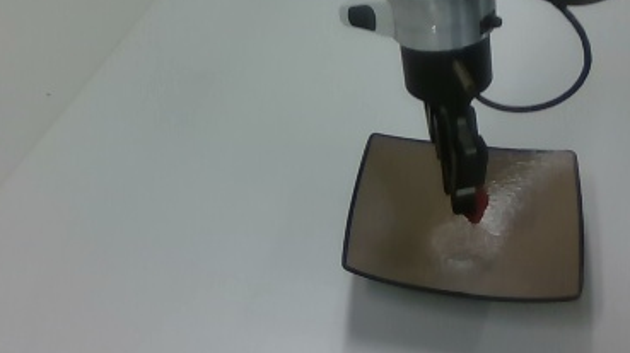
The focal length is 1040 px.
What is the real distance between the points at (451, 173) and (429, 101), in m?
0.080
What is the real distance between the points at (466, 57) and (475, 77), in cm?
2.3
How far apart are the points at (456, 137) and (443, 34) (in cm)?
10.3
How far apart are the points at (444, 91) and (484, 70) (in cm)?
3.7
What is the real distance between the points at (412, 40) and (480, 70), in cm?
6.6
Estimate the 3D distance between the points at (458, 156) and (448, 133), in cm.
3.5
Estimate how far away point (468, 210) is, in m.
0.942
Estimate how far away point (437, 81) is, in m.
0.864
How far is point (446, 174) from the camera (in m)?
0.971
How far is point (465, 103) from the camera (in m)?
0.872
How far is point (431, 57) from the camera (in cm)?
85.9
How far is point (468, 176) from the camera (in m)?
0.905
